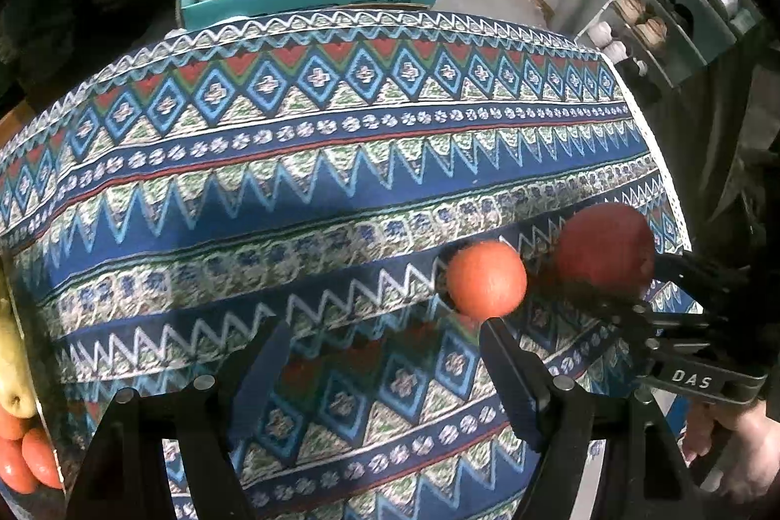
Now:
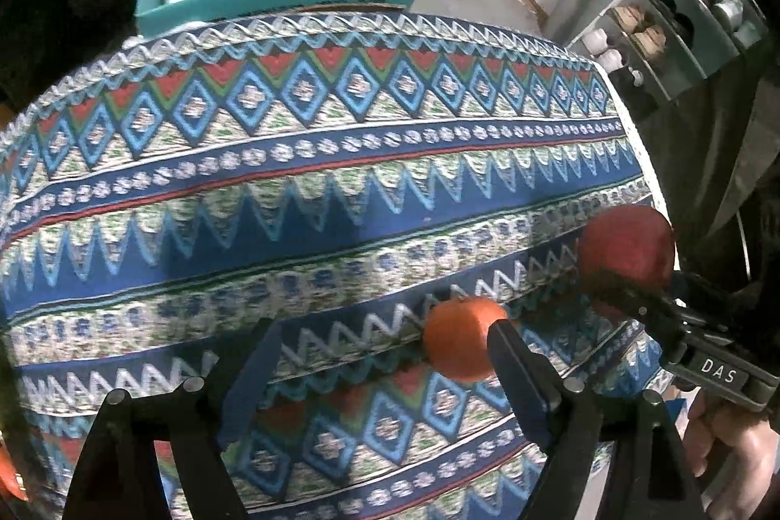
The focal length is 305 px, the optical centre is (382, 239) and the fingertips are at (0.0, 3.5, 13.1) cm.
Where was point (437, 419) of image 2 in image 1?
[450, 379]
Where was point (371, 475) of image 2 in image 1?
[384, 434]
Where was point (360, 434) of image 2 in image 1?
[374, 391]
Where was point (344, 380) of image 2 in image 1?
[360, 334]
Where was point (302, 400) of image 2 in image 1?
[317, 356]
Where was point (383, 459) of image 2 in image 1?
[398, 416]
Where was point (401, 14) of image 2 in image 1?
[423, 12]
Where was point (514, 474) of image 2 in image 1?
[512, 446]
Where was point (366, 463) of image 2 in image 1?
[380, 421]
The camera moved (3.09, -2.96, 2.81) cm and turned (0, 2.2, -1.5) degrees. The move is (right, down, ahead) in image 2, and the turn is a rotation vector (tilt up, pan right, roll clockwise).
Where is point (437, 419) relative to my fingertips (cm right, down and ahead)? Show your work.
In image 1: (450, 379)
Lens distortion: too large to triangulate
Estimated depth ≈ 15.1 cm
Right of the camera ≈ 3.1 cm
Down from the camera ≈ 10.4 cm
Offset = (right, down, depth) − fingertips = (3.1, 10.4, 15.1) − (0.0, 3.5, 13.1) = (3.1, 6.9, 2.0) cm
Between the fingers? no
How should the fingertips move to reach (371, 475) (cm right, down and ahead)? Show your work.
In image 1: (384, 434)
Lens distortion: too large to triangulate
Estimated depth ≈ 13.1 cm
Right of the camera ≈ -0.6 cm
Down from the camera ≈ 13.0 cm
Offset = (right, down, depth) − fingertips = (-0.6, 13.0, 13.1) − (0.0, 3.5, 13.1) = (-0.6, 9.5, 0.0) cm
Between the fingers? no
